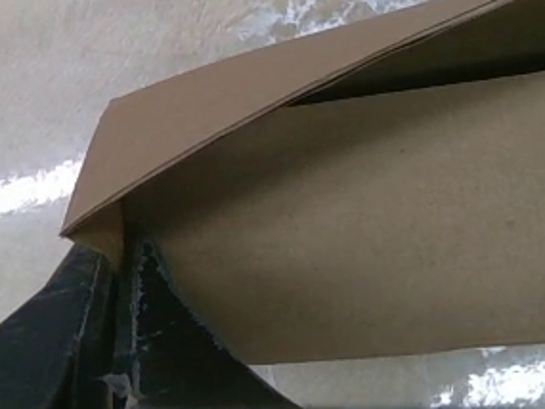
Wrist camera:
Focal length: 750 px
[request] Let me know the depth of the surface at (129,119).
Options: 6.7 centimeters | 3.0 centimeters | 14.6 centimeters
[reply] 14.6 centimeters
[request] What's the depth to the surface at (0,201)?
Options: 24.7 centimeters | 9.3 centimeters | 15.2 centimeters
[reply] 24.7 centimeters
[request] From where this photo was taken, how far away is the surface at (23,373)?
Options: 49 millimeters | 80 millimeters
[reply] 80 millimeters
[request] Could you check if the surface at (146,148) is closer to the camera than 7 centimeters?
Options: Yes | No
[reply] No
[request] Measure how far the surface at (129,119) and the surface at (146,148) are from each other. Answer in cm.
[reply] 1.9 centimeters
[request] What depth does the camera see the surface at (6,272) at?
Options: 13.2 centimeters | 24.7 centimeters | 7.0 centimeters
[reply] 24.7 centimeters
